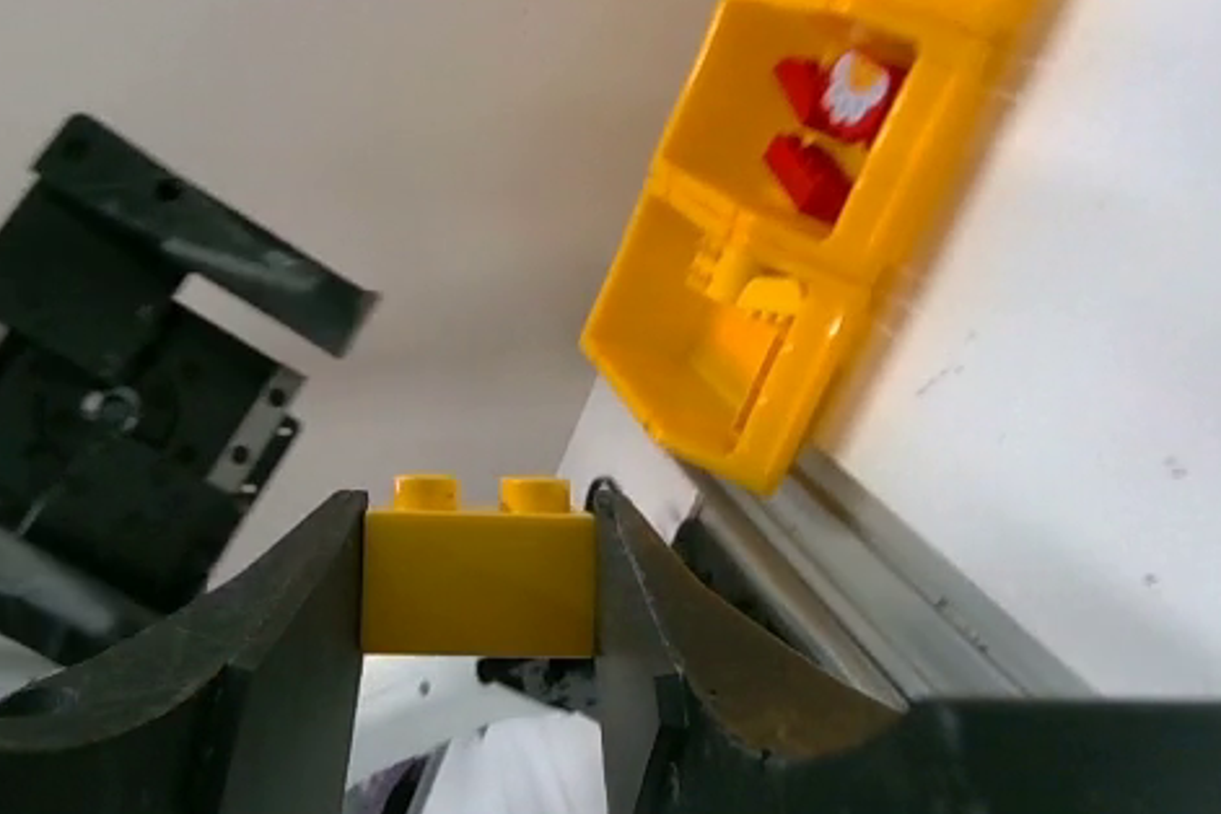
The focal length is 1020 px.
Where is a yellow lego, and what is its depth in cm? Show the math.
Pixel: (460, 579)
Edges: (477, 653), (480, 511)
Size in pixels = √((480 - 477)² + (653 - 511)²) = 142 px
Real size ≈ 1.9 cm
Depth = focal length · real size / size in pixels = 1020 · 1.9 / 142 = 13.6 cm
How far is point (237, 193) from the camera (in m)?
0.681
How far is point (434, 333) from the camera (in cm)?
75.2
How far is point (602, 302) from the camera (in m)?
0.646
